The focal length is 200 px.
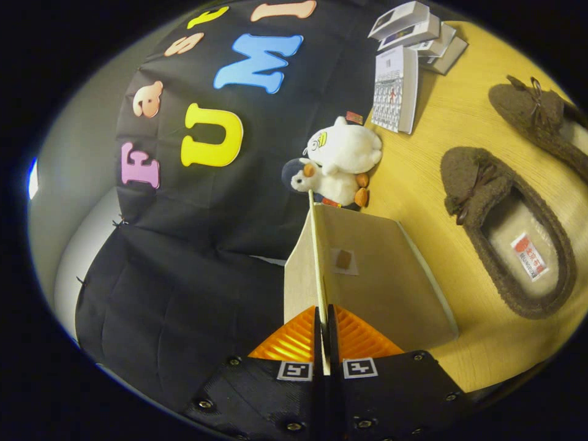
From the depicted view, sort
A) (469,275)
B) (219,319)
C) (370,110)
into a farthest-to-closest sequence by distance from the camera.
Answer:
1. (219,319)
2. (370,110)
3. (469,275)

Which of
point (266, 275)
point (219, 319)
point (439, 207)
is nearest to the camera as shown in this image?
point (439, 207)

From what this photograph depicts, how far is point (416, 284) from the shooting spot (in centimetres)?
20.4

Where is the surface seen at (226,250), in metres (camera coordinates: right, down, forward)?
(-0.384, 0.191, 1.086)

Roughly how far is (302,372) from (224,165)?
0.918 metres

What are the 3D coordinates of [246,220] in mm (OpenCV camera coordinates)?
(-245, -3, 1015)

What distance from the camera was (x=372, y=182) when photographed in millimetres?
476

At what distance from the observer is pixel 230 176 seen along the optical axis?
0.872m

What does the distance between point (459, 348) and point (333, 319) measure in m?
0.226

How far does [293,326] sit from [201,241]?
111.1 centimetres

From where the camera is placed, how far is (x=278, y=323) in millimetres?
798

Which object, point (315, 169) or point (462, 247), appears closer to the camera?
point (462, 247)

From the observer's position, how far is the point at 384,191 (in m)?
0.420

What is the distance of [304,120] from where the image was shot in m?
0.708

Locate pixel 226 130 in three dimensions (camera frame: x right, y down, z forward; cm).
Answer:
(-29.6, -43.7, 74.2)

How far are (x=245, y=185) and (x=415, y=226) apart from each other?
2.501 feet

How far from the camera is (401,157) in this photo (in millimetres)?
364

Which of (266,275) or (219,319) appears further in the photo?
(266,275)

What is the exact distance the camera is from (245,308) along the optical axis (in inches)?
32.58

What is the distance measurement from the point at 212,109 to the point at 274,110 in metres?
0.272

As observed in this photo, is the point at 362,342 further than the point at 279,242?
No

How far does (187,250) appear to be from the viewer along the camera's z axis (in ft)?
3.254

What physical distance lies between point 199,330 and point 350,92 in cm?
127.2
